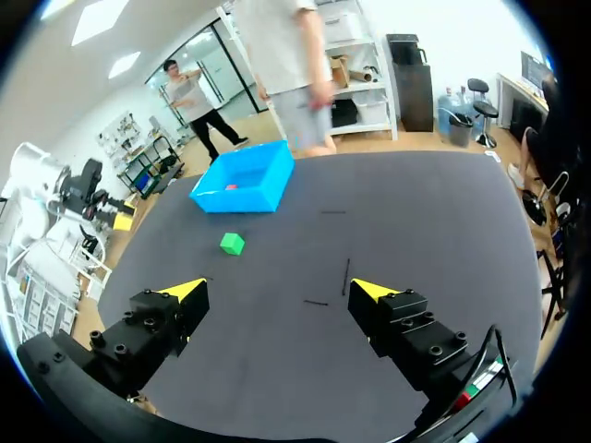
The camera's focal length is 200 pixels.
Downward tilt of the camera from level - 47 degrees
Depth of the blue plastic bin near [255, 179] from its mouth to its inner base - 7.1 cm
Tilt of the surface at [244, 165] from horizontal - 84 degrees
